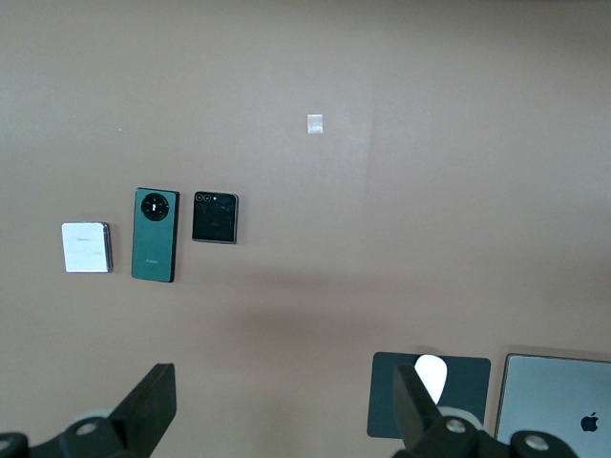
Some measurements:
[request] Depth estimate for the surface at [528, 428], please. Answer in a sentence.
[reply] The z-distance from the camera to the surface at [528, 428] is 0.659 m.
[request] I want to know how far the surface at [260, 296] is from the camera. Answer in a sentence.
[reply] The surface at [260, 296] lies at roughly 0.641 m from the camera.
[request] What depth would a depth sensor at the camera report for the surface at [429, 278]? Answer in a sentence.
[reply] From the viewpoint of this photo, the surface at [429, 278] is 0.631 m away.
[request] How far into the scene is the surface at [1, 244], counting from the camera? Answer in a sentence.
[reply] The camera's distance to the surface at [1, 244] comes out to 0.639 m.
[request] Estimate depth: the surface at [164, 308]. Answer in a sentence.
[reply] In camera coordinates, the surface at [164, 308] has a depth of 0.648 m.
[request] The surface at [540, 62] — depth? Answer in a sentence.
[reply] From the viewpoint of this photo, the surface at [540, 62] is 0.581 m away.
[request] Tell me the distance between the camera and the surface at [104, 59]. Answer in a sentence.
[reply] The camera is separated from the surface at [104, 59] by 0.595 m.
